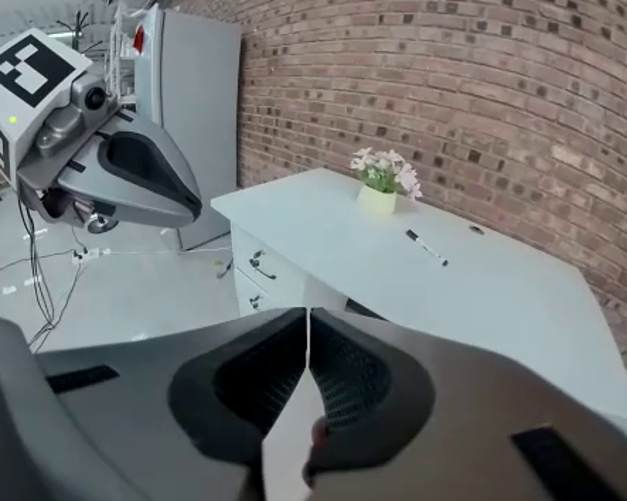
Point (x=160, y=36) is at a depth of 22.8 inches.
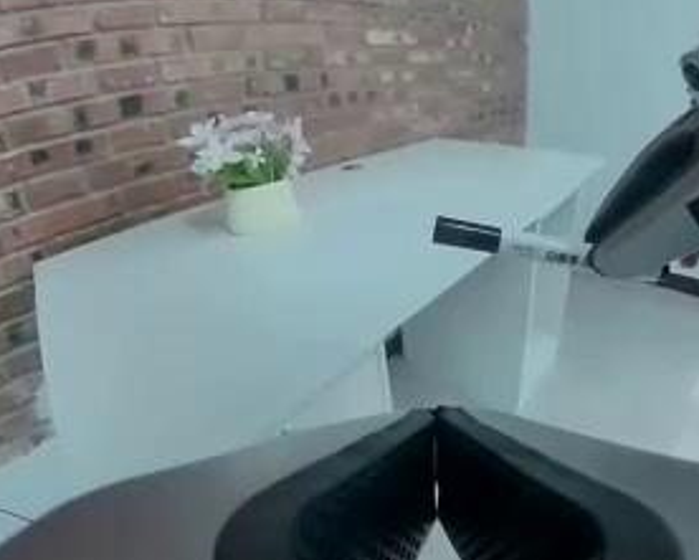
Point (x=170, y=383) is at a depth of 14.3 inches.
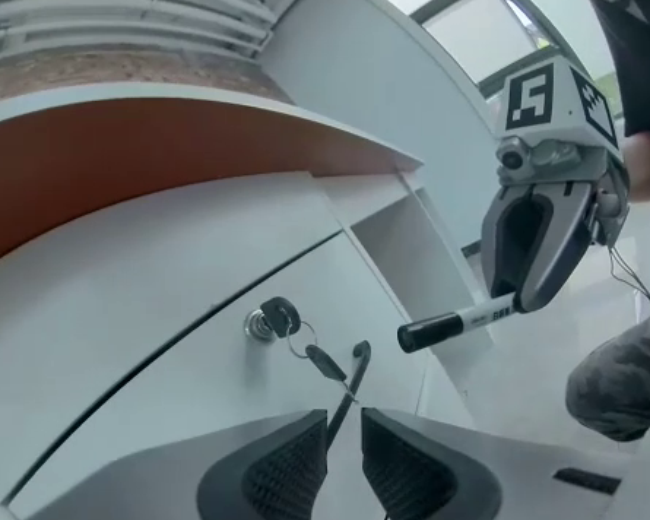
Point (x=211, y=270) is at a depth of 4.8 inches.
